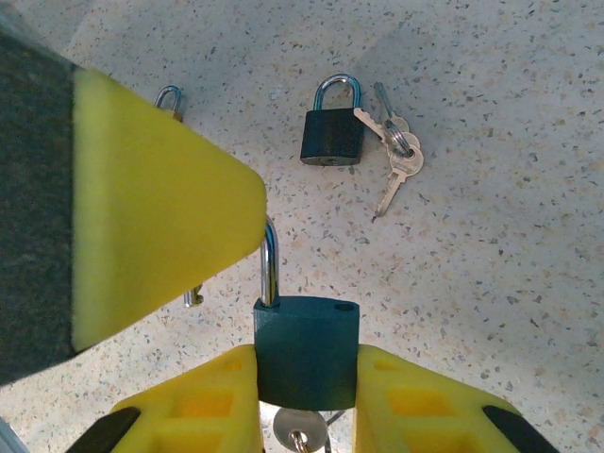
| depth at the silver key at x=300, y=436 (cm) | 9.2 |
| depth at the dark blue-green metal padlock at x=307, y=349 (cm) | 8.3 |
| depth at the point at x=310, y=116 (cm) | 20.0 |
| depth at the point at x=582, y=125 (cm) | 16.1 |
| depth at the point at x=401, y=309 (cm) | 17.5 |
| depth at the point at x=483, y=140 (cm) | 17.6 |
